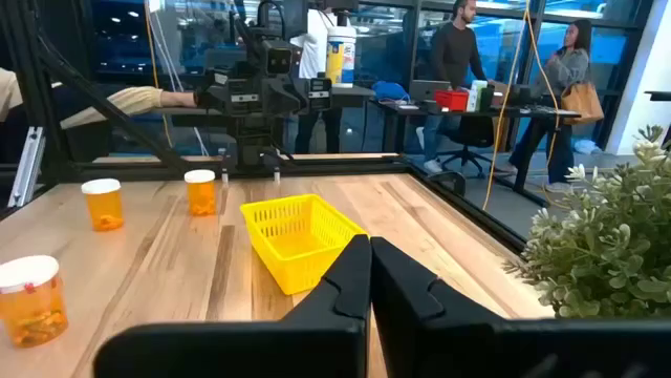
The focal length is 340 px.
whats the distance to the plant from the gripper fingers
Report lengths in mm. 136 millimeters
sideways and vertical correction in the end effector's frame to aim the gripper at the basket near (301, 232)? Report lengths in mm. Left 72 millimeters / down 178 millimeters
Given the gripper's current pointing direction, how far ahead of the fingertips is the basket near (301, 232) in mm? 350 millimeters
